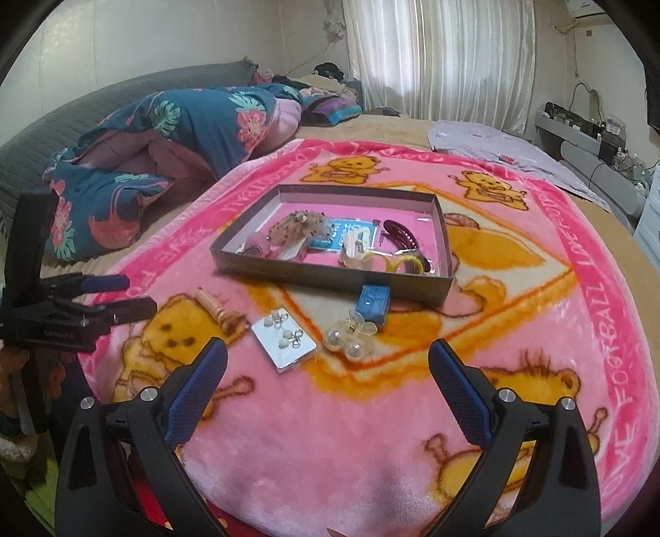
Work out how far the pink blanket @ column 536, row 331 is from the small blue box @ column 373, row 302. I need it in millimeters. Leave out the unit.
203
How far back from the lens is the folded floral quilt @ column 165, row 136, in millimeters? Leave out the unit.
462
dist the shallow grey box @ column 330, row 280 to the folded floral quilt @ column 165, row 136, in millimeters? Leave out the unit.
556
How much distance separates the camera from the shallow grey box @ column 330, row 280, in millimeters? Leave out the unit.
282
